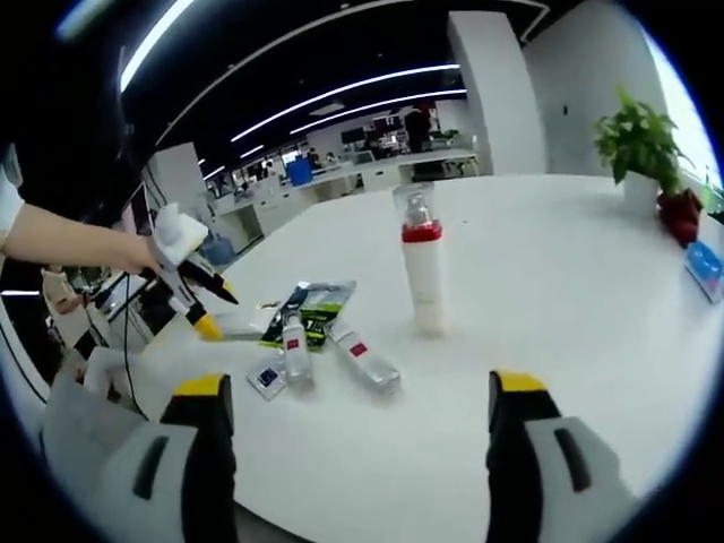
Query: What's the distance from my viewpoint to the surface at 463,188?
Result: The depth is 787 mm.
Query: Is the surface at 484,414 or is the surface at 414,276 the farther one from the camera?
Result: The surface at 414,276.
Query: Work out whether the surface at 291,306 or the surface at 490,164 is the more distant one.
Result: The surface at 490,164 is further.
Query: From the camera's point of view, which is nearer: the surface at 419,437 or the surface at 496,316?
Result: It looks like the surface at 419,437 is nearer.
